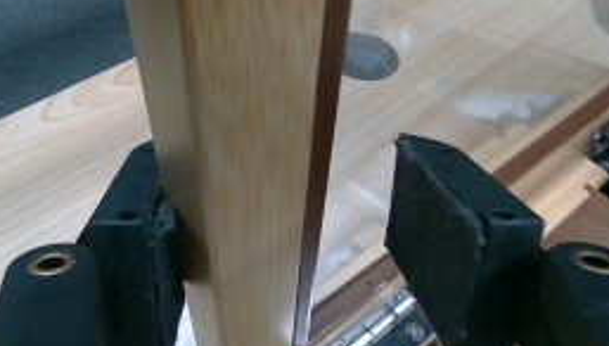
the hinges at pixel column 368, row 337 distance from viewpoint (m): 0.15
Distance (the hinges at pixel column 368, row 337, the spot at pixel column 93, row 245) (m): 0.09
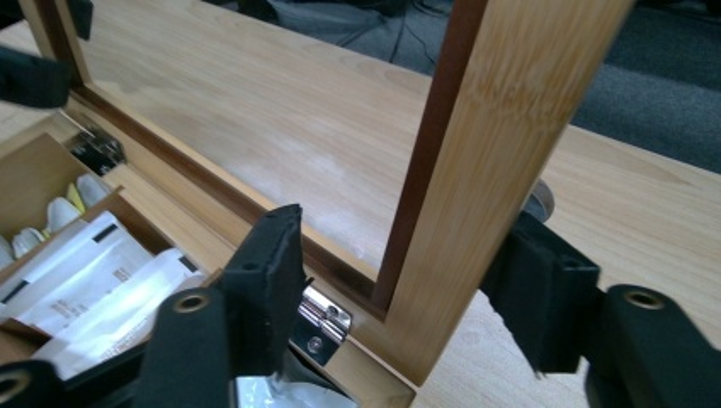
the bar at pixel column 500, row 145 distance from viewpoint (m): 0.06
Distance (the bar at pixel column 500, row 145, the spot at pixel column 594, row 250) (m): 0.19
